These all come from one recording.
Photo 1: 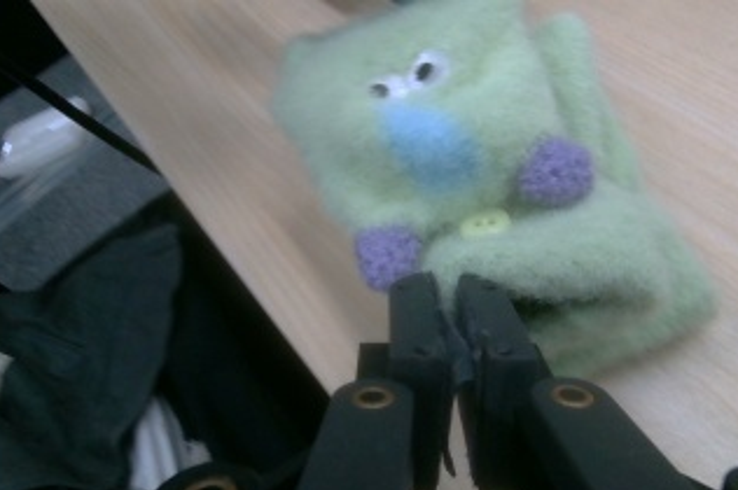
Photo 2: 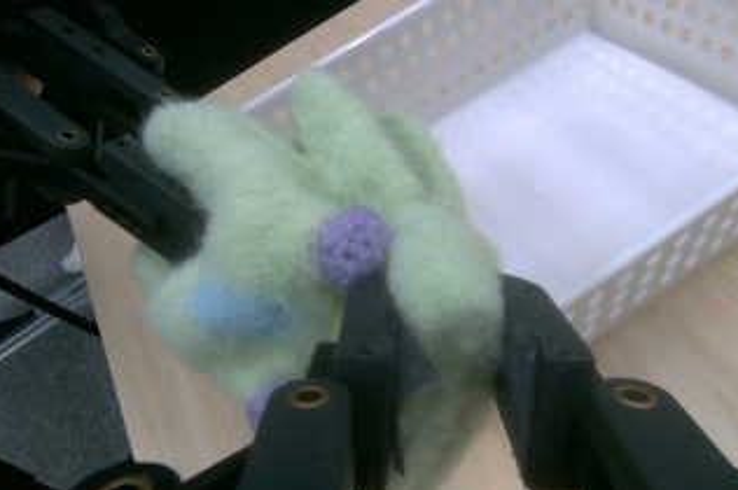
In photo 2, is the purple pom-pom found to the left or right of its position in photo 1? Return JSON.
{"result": "left"}
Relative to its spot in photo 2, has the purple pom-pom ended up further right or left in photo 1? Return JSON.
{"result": "right"}
